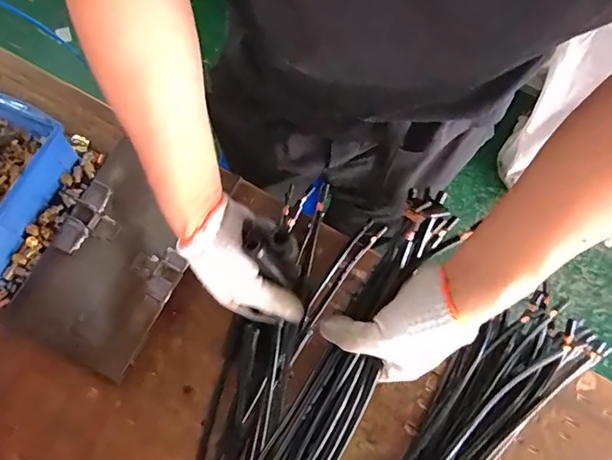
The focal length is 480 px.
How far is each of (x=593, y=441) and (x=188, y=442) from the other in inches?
18.25

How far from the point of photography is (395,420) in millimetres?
560

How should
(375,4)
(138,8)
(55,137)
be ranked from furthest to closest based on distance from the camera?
(55,137)
(138,8)
(375,4)

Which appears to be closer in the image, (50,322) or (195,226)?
(195,226)

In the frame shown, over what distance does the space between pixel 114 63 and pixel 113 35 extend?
2.1 cm

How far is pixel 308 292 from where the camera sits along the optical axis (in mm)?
491

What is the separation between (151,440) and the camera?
544 millimetres

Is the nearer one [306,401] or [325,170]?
[306,401]

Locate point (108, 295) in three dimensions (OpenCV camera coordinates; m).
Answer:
(-0.248, 0.082, 0.585)

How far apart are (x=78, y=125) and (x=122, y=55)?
347 millimetres

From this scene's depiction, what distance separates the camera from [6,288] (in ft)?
1.919

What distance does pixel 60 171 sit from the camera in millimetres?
619

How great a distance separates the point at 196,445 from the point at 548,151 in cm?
47.2

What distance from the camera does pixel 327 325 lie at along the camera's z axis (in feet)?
1.489

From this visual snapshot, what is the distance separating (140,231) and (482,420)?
1.515 ft

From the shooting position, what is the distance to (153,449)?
0.540 metres

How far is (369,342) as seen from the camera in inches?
16.47

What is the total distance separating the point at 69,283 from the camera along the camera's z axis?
0.586 meters

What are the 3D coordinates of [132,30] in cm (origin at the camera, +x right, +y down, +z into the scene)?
(-13.7, -15.7, 36.6)

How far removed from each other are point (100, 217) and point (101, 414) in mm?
242

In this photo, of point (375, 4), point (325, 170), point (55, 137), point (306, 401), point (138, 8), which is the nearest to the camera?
point (375, 4)

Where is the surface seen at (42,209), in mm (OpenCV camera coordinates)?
(-350, -27, 612)

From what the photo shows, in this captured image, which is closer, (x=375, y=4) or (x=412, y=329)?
(x=375, y=4)
